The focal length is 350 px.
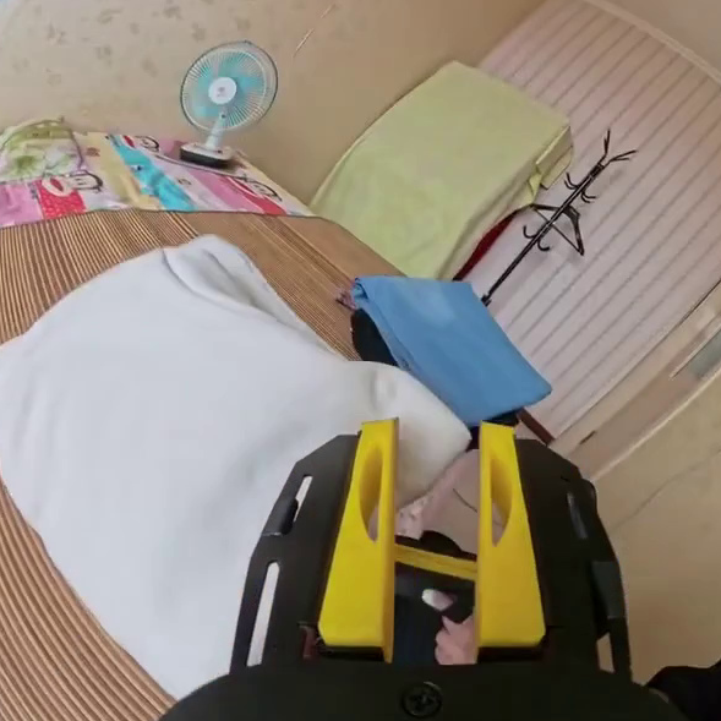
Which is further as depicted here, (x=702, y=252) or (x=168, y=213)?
(x=702, y=252)

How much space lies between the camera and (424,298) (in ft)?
2.18

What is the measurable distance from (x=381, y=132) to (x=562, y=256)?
1.28 meters

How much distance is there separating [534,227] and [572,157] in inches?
20.18

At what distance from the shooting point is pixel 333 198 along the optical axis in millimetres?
2002

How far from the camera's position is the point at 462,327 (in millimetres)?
638

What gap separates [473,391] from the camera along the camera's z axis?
0.54m

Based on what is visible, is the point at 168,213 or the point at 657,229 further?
the point at 657,229

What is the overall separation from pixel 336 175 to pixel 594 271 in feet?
5.35

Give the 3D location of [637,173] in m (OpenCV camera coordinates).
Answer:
(1.541, -1.242, 1.504)

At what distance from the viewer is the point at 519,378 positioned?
59.5 centimetres

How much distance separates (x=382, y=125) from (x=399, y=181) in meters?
0.38

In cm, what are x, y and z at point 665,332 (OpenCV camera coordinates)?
(182.3, -27.2, 158.6)

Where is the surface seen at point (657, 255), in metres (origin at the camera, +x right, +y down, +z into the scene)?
(1.705, -0.740, 1.541)

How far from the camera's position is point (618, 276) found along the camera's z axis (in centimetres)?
168.8

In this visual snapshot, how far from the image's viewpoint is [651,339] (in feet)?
5.37

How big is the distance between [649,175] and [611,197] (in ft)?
1.01

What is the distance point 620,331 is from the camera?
173.7 centimetres

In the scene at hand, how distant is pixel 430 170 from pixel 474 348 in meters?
1.52

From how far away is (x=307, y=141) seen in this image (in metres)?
1.66

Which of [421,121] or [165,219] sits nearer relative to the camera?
[165,219]
